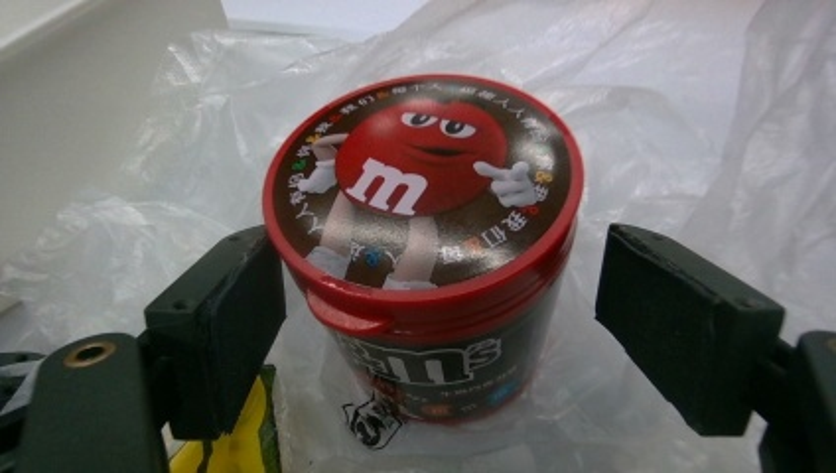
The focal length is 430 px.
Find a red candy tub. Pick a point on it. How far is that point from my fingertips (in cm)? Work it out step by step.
Where the fingertips would meet: pixel (451, 261), depth ≈ 11.2 cm
Red candy tub: pixel (424, 184), depth ≈ 8.3 cm
Forward = object depth - fingertip depth = 8.3 - 11.2 = -2.9 cm
Right of the fingertips ≈ -0.7 cm
Down from the fingertips ≈ -1.7 cm
Distance = √(forward² + right² + down²) = √((-2.9)² + (-0.7)² + (-1.7)²) = 3.4 cm
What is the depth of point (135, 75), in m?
0.173
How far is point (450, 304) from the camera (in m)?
0.071
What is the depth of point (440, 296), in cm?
7.0
